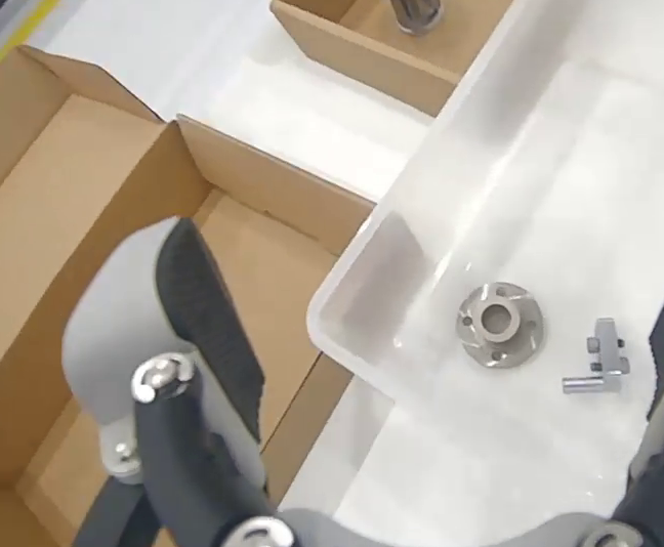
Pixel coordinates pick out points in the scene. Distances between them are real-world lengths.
Query: dist point (304, 248) to point (291, 280)? Reply in plain English.
Result: I get 27 millimeters.
Query: dist point (223, 372) to point (97, 14)? Reply in plain English.
Result: I get 1908 millimeters.
Query: dist point (470, 334) to point (278, 210)? Reply in plain English.
Result: I get 176 millimeters.
Query: Check whether point (97, 14) lies at a greater depth than point (304, 248). Answer yes or no.
Result: yes
Query: Give me the range from the camera to point (278, 210). Reply in plain English.
Result: Estimated at 389 millimeters.
Query: Farther one, point (546, 471) or point (291, 280)? Reply in plain English.
Result: Point (291, 280) lies farther out.
